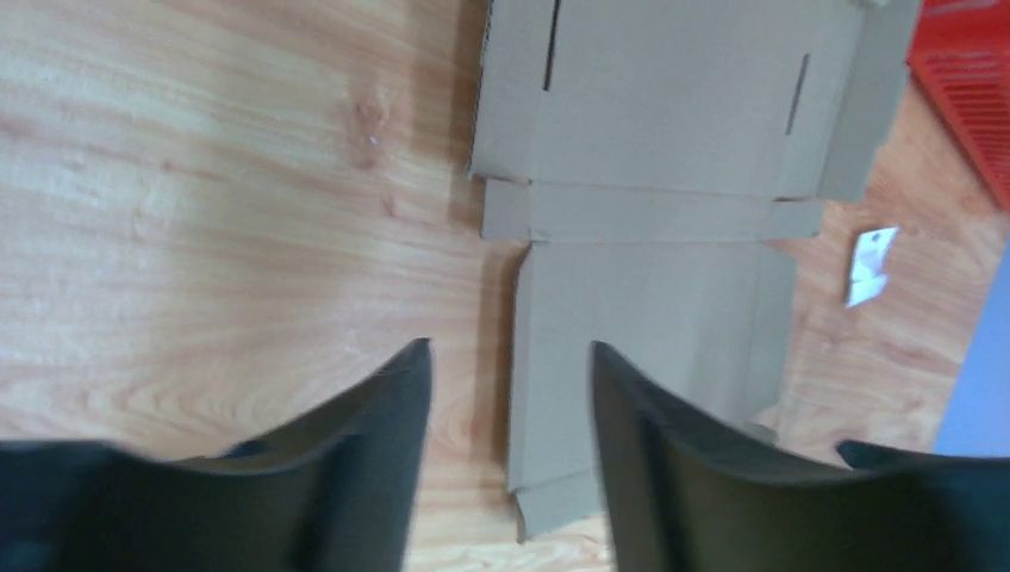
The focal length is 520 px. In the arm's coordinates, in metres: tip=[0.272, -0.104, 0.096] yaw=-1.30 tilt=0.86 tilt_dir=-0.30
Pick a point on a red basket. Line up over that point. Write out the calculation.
Red basket: pixel (959, 58)
Spot straight below the gripper: (402, 295)
Error right in the image ≈ 0.394 m
Error up in the image ≈ 0.141 m
Image right, in the arm's axes = (cos(yaw), sin(yaw)) = (cos(-1.30), sin(-1.30)) = (0.267, -0.964)
Image up, in the arm's axes = (-sin(yaw), cos(yaw)) = (0.964, 0.267)
Move = error right × image right + error up × image up = 0.394 × (0.267, -0.964) + 0.141 × (0.964, 0.267) = (0.241, -0.342) m
Target = tip + move = (0.272, -0.104) + (0.241, -0.342) = (0.513, -0.446) m
Distance to move = √(0.241² + (-0.342)²) = 0.418 m
Lined up before the move (within 0.02 m)? 0.418 ≥ 0.02, so no
